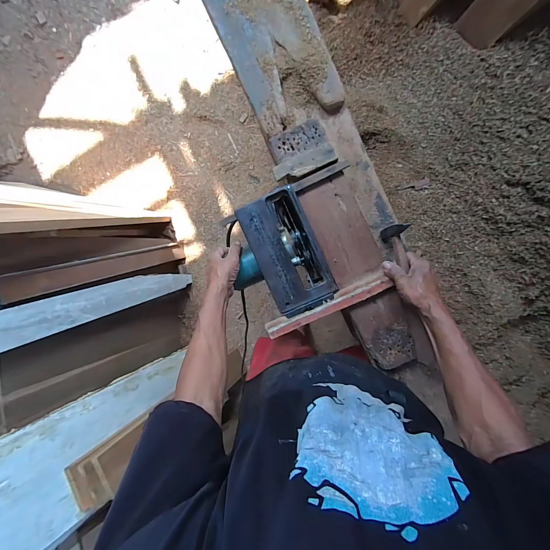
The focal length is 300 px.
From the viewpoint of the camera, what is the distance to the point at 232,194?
1.372 meters

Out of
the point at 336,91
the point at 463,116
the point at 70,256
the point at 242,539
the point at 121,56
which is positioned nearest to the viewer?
the point at 242,539

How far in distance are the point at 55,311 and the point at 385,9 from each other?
55.70 inches

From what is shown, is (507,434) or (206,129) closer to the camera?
(507,434)

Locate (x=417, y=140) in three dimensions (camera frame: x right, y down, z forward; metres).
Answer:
(0.434, -0.409, 0.895)

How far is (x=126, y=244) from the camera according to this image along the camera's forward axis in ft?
4.030

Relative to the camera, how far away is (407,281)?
54.5cm

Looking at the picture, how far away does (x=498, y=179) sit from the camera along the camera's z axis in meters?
0.791

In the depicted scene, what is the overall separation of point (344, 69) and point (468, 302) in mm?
934

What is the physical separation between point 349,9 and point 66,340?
154.7 cm

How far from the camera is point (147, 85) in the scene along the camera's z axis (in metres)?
1.393

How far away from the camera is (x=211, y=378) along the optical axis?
1.578ft

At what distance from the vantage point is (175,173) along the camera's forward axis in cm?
139.9

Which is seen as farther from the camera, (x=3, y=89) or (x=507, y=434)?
(x=3, y=89)

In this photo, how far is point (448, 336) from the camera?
0.484 metres

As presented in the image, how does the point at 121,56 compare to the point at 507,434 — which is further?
the point at 121,56

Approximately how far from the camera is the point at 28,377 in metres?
0.846

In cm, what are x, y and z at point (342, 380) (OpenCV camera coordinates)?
(12.3, 19.2, 54.8)

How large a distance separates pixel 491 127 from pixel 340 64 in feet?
2.025

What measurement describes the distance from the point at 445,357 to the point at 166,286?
41.38 inches

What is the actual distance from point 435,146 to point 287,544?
99.1 cm

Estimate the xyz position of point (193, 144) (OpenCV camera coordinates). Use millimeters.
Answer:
(-385, -621, 1395)

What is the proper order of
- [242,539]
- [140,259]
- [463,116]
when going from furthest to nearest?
[140,259] → [463,116] → [242,539]
